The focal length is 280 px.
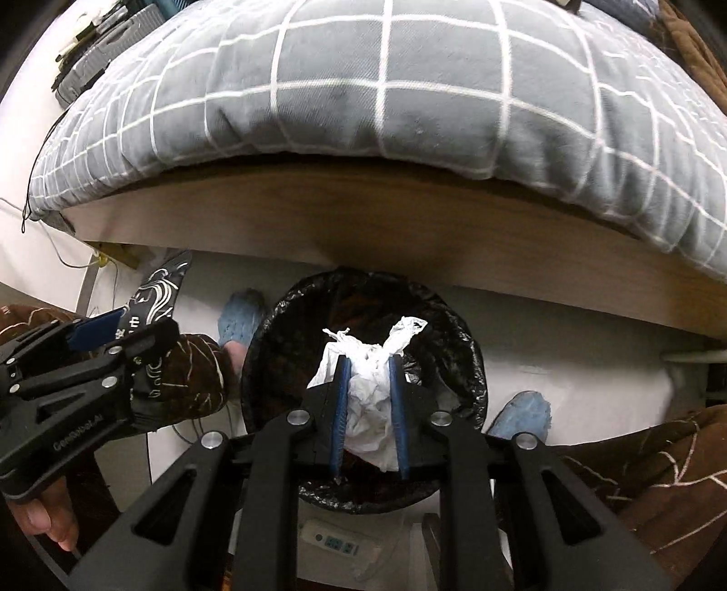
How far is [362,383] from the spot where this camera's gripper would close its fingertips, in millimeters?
11

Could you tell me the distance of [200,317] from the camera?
0.609 metres

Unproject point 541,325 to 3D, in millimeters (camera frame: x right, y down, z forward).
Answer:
(364, 61, 515)

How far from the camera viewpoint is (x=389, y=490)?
26.5 cm

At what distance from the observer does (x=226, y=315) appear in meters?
0.567

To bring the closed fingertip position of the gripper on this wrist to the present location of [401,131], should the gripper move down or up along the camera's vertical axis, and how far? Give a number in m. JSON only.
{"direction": "up", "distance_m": 0.103}

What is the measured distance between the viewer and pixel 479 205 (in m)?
0.165

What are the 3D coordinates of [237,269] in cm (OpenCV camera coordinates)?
(-32.3, -6.6, 62.7)

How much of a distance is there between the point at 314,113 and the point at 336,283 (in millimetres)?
228

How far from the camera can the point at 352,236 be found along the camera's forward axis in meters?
0.246

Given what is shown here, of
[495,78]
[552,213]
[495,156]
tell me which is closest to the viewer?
[495,78]

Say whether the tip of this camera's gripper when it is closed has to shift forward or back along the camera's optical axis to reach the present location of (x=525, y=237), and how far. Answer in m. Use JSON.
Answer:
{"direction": "forward", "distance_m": 0.055}

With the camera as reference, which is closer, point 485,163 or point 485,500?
point 485,500

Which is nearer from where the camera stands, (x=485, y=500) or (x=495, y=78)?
(x=485, y=500)

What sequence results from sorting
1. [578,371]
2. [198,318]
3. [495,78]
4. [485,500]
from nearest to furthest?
[485,500] → [495,78] → [578,371] → [198,318]

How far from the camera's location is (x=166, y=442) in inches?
22.21

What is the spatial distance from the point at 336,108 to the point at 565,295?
29.5cm

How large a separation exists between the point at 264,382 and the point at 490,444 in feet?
1.041

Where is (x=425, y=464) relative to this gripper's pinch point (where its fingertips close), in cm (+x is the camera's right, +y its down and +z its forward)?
(1.3, 0.6, -6.8)

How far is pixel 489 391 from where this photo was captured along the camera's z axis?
49.6 cm

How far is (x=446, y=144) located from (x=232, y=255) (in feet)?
2.182

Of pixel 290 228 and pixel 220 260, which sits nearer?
pixel 290 228

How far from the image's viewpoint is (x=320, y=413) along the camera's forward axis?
8.1cm

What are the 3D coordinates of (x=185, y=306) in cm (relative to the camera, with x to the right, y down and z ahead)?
(-48.9, 2.7, 62.6)

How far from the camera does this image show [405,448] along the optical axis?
0.067m

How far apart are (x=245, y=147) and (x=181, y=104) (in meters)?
0.052

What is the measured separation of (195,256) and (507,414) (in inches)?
33.38
